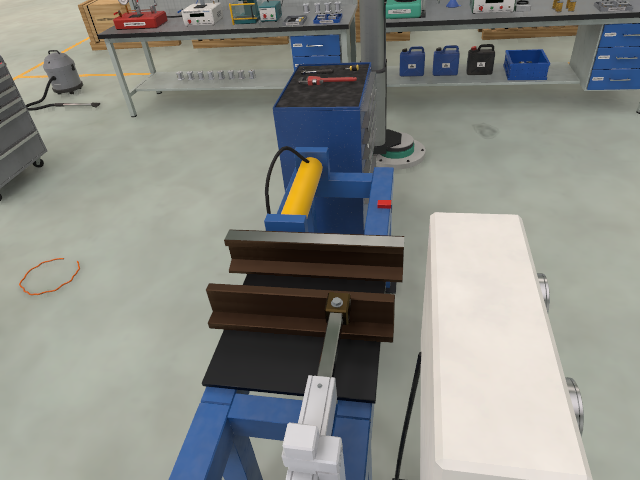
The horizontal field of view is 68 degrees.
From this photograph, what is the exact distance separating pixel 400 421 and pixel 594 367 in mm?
961

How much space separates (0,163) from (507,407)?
427.3 cm

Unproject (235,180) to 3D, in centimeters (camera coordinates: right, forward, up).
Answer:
(-68.4, 384.7, 48.1)

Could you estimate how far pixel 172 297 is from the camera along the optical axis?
2830 millimetres

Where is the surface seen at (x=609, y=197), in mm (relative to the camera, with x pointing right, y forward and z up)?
(1983, 3256, 291)

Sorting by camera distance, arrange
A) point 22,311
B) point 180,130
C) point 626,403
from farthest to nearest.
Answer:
point 180,130 > point 22,311 > point 626,403

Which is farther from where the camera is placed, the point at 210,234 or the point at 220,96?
the point at 220,96

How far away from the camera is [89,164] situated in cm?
428.0

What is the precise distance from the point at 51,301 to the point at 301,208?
73.99 inches

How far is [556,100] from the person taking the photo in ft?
14.883

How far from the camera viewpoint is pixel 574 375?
2200 mm

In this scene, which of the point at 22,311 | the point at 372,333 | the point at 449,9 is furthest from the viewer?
the point at 449,9

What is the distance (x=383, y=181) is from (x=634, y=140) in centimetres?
275.0

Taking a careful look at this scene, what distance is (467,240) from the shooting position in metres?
1.003

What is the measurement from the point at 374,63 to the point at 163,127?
2.408 meters

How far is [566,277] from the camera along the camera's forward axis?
2696 mm

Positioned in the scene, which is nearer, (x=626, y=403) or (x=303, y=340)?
(x=303, y=340)

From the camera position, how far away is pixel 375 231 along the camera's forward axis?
1.998m

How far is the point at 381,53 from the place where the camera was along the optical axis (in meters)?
3.372

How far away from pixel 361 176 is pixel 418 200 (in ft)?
3.850

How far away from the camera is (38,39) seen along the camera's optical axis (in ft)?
26.567

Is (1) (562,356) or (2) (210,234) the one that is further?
(2) (210,234)

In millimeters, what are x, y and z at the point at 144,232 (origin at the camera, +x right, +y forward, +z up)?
(-1247, 3379, 53)
